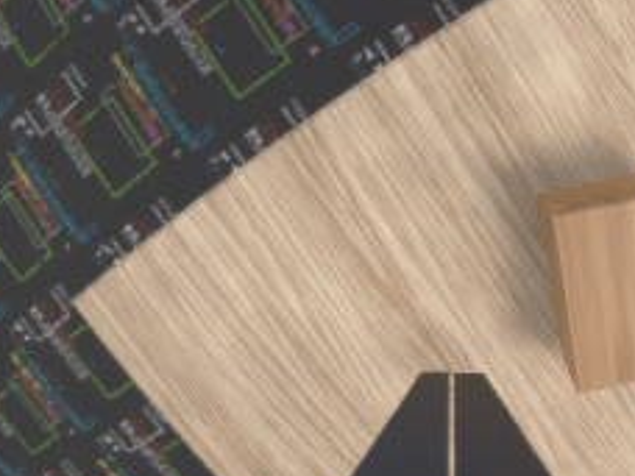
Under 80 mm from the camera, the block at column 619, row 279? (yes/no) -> No.
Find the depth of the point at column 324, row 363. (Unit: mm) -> 264 mm.
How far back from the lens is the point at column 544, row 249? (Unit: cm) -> 23.6 cm.
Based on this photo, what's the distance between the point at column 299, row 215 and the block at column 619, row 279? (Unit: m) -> 0.117 m.
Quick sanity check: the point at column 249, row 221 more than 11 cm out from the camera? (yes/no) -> Yes.
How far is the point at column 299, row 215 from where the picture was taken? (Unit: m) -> 0.249 m.
